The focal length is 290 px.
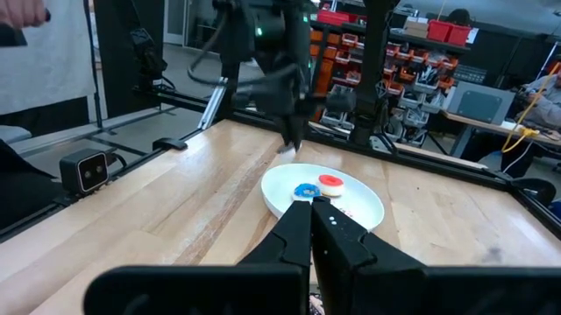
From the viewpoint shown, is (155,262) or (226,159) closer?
(155,262)

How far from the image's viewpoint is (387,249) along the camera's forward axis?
0.063m

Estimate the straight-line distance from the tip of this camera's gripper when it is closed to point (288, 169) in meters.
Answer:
0.401

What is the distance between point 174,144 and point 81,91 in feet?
6.967

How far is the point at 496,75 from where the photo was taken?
352.2cm

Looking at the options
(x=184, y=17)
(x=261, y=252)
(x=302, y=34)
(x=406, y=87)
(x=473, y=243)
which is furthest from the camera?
(x=184, y=17)

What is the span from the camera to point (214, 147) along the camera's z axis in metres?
0.584

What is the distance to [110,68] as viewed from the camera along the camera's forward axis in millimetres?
2342

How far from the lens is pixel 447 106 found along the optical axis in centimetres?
206.8

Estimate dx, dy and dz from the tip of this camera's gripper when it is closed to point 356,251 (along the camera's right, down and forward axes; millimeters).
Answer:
(6, 2, -46)

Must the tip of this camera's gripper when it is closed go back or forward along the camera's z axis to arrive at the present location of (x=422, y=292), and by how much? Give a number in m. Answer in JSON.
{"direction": "back", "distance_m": 0.075}

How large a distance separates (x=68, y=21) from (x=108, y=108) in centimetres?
71.8

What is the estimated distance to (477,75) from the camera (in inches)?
140.55

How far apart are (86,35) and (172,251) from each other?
2.398m

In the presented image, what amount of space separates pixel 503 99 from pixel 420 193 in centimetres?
185.7

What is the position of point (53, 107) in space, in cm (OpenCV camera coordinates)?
(-160.0, -36.2, 197.0)

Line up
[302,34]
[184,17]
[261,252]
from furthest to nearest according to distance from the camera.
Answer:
[184,17] > [302,34] > [261,252]

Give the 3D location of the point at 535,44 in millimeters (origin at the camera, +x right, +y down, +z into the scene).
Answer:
(2998, -1364, 3354)

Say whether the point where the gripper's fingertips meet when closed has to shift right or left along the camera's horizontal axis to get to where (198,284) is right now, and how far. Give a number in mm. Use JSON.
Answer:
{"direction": "left", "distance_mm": 21}

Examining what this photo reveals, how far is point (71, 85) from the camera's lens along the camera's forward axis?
6.731ft

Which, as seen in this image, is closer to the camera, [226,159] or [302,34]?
[302,34]

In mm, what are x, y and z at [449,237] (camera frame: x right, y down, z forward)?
(260, 123, 441)

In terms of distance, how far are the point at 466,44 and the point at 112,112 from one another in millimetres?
2833

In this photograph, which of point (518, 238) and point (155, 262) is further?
point (518, 238)

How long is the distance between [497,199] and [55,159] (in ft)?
7.571

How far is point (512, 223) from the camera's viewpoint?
523 millimetres

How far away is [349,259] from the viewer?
60 mm
